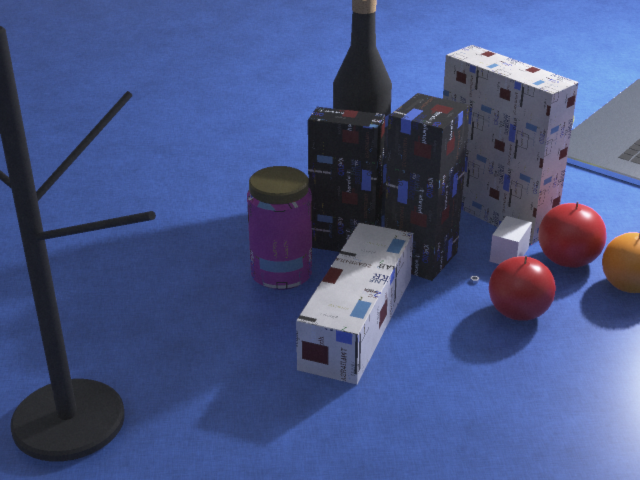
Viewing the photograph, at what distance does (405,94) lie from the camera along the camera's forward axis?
1.669 m

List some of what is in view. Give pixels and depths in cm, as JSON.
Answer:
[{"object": "block", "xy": [510, 239], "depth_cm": 120.6}]

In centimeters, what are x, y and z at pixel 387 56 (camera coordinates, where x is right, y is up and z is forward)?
(12.6, 34.3, 181.4)

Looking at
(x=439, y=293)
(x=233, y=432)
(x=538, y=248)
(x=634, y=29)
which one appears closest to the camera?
(x=233, y=432)

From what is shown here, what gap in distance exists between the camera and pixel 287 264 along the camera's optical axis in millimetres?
1160

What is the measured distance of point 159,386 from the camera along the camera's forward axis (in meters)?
1.038

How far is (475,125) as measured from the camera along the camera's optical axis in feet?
4.149

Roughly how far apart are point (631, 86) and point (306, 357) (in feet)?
3.005

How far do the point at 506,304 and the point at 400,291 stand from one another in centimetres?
13.0

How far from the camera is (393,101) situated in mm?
1646

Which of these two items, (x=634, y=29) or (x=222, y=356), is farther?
(x=634, y=29)

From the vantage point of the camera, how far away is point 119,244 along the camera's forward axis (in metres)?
1.274

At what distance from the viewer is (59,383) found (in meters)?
0.949

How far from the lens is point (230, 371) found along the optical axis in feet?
3.471

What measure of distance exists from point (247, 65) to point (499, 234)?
2.424 feet

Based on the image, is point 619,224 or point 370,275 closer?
point 370,275

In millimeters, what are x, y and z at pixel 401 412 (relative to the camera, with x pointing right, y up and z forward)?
(84, -178, 1002)

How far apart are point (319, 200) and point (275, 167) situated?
8.7cm
